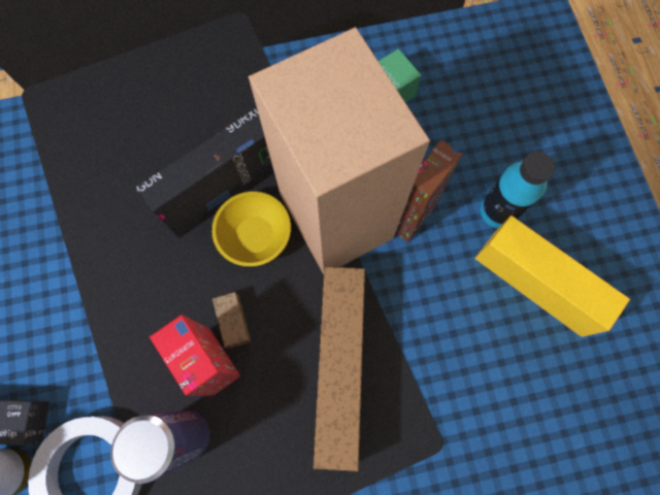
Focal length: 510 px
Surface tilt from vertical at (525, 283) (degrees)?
0°
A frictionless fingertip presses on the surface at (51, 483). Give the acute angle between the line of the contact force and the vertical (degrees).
89°
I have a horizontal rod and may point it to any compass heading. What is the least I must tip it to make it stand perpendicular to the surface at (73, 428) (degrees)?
90°
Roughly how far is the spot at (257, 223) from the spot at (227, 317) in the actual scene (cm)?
12 centimetres
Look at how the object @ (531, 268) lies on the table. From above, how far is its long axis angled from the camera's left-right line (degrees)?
39°
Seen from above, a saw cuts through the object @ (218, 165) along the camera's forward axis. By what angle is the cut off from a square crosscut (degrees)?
37°
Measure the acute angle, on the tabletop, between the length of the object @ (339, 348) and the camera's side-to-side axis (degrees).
87°
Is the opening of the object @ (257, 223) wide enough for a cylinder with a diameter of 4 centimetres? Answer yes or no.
yes
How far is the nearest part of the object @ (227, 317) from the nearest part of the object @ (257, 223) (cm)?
3 centimetres
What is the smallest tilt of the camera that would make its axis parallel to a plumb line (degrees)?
16°
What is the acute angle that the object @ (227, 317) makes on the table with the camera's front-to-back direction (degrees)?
15°
